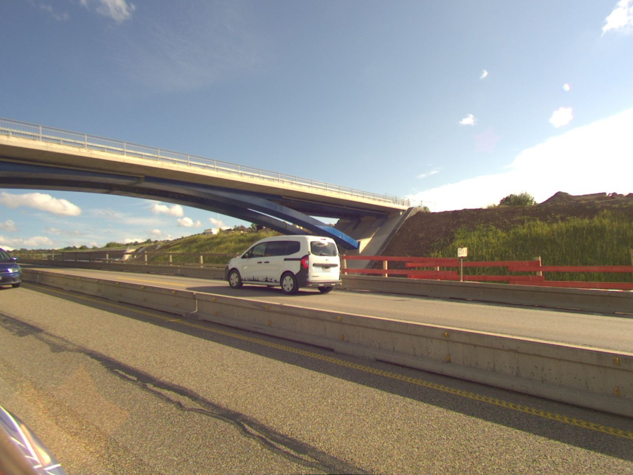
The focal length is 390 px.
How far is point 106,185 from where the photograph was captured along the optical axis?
32095 millimetres

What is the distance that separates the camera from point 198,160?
109 ft

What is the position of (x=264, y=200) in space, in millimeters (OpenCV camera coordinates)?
(-5432, -3783, 41472)

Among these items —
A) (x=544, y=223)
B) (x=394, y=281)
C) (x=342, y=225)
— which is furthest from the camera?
(x=342, y=225)

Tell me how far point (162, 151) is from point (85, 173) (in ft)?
17.9

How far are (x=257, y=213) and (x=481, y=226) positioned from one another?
89.0 feet

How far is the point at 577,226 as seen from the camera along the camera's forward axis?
38.7 m

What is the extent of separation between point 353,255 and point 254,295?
3438 mm

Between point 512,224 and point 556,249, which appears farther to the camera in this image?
point 512,224

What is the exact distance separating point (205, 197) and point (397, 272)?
27549 mm

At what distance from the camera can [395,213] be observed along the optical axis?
58.6 meters

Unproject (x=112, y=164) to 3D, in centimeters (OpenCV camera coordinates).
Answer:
(-1442, -506, 2870)

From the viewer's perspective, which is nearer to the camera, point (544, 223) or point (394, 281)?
point (394, 281)

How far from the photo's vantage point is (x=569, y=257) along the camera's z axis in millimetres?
35535

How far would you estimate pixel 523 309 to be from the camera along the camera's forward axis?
9.40 metres

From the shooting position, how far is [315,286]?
36.4ft

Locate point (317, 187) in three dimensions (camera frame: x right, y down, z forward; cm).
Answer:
(11, -549, 4427)

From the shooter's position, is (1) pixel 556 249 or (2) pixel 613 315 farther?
(1) pixel 556 249

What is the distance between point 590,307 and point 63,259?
43325 millimetres

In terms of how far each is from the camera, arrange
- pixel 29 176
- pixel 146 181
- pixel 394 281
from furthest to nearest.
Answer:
pixel 146 181 > pixel 29 176 > pixel 394 281

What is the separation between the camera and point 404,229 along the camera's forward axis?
54.0 meters

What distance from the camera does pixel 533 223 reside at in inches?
1700

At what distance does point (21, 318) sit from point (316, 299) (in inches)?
257
